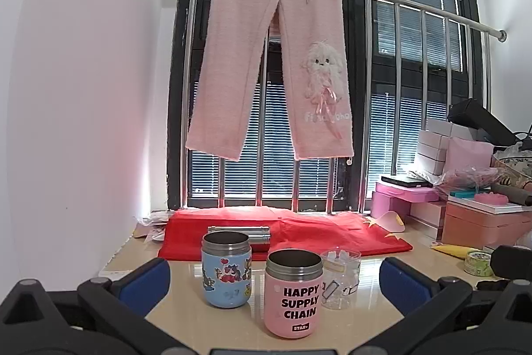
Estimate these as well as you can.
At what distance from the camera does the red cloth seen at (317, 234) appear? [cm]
~89.9 cm

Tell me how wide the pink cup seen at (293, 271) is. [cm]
~7.6 cm

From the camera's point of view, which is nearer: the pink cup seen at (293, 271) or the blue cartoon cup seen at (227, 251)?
the pink cup

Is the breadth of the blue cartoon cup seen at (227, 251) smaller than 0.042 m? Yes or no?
no

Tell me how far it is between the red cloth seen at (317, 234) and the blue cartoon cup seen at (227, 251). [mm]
~454 mm

